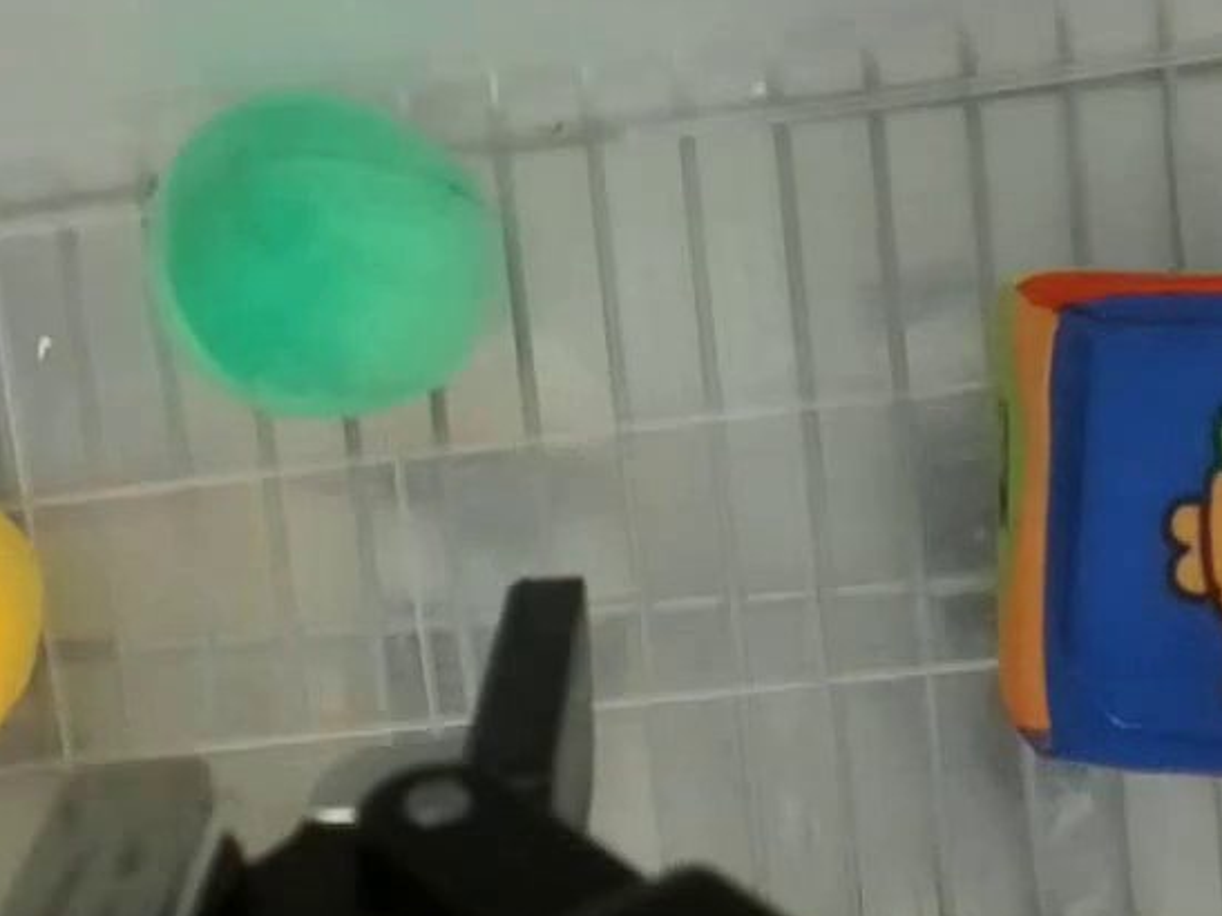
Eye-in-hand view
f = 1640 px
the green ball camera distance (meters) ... 0.297
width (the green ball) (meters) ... 0.064
